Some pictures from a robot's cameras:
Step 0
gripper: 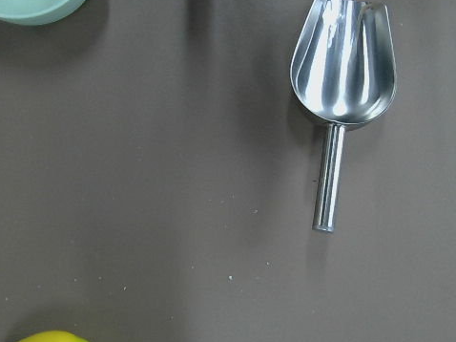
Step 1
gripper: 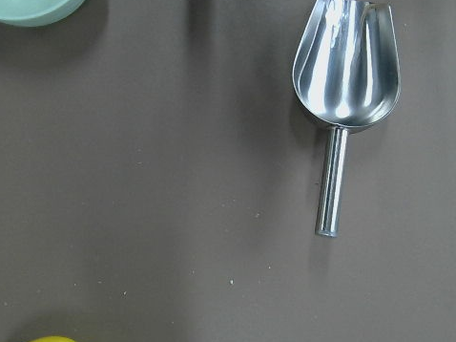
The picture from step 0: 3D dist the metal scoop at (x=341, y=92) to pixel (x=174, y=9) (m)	0.186
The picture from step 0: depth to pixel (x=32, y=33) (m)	0.441
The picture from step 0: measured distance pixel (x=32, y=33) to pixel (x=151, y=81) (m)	0.125
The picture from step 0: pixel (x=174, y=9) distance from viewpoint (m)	0.443
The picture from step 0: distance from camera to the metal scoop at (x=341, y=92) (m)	0.408
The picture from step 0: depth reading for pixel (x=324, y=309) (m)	0.409
